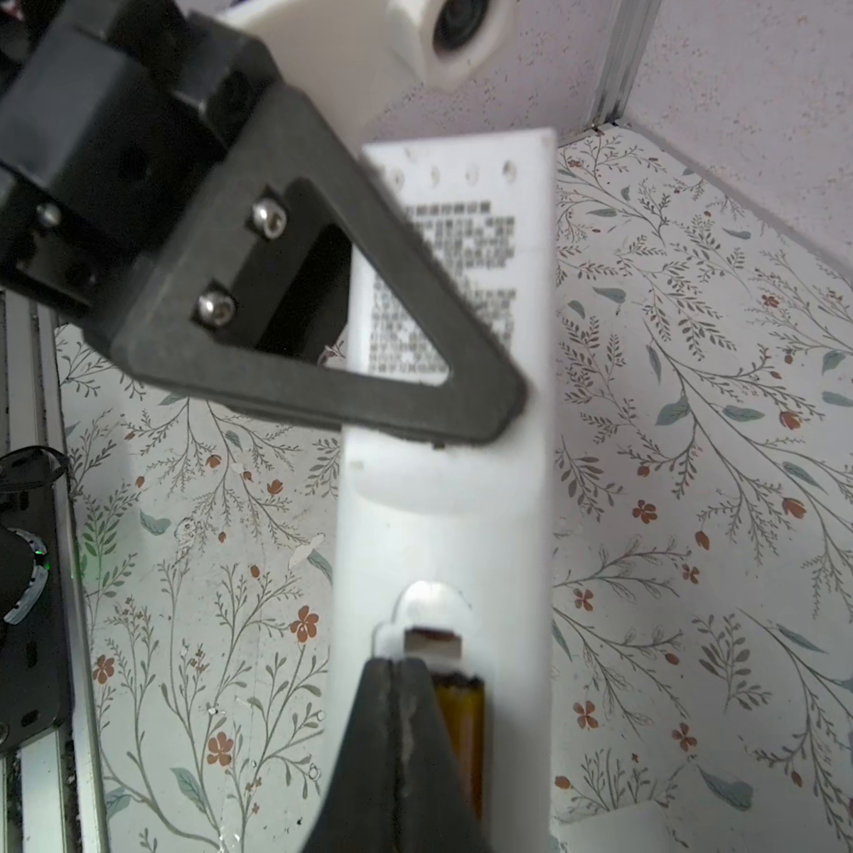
quick check: the small thin orange cylinder battery near (x=464, y=727) left or right of the tool tip
Right for the small thin orange cylinder battery near (x=464, y=727).

I'd like to know the vertical offset, gripper frame, from my fingers' line to the small thin orange cylinder battery near (x=464, y=727).
You need 0.1 inches down.

